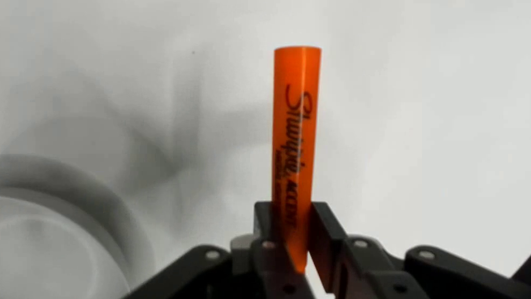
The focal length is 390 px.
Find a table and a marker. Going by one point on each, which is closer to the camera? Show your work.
Table: pixel (436, 125), depth ~ 30.7 cm
Marker: pixel (295, 114), depth ~ 14.4 cm
Depths: 14.4 < 30.7
Answer: marker
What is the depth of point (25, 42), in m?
0.26
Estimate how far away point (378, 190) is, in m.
0.32
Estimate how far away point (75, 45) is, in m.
0.26
